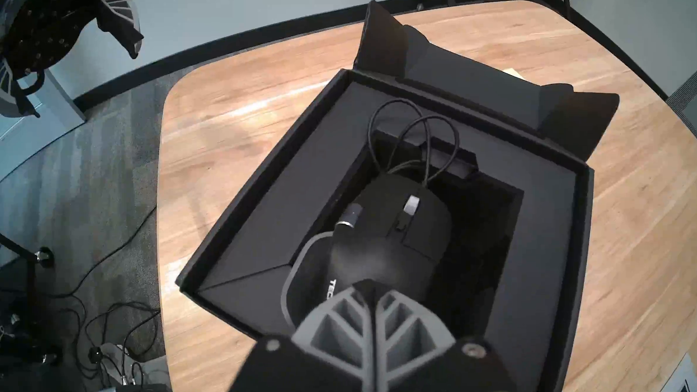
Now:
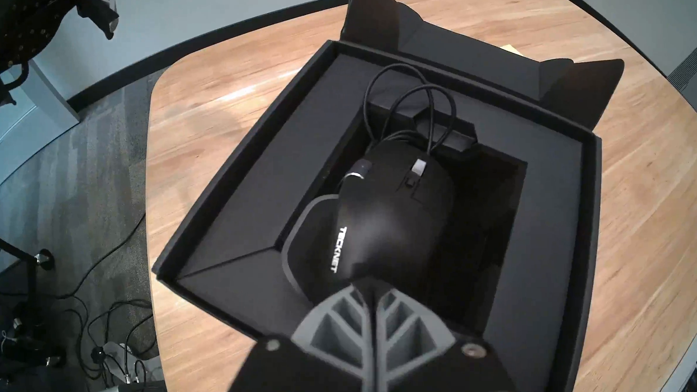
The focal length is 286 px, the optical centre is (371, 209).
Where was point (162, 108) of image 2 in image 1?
[173, 119]
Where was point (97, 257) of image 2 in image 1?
[98, 258]
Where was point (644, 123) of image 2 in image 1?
[640, 147]
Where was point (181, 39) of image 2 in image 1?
[189, 46]
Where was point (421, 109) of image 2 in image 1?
[426, 138]
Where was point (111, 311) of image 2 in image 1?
[109, 312]
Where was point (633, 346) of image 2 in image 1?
[621, 364]
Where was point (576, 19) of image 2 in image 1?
[578, 43]
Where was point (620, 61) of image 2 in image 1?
[616, 95]
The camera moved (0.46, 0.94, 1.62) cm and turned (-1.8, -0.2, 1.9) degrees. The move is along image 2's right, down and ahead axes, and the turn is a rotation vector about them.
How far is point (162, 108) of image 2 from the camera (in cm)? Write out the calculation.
In image 1: (173, 119)
Lens distortion: too large to triangulate
Estimated depth ≈ 38.8 cm
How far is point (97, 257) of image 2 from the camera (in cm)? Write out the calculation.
In image 1: (98, 258)
Lens distortion: too large to triangulate
Estimated depth ≈ 102.3 cm
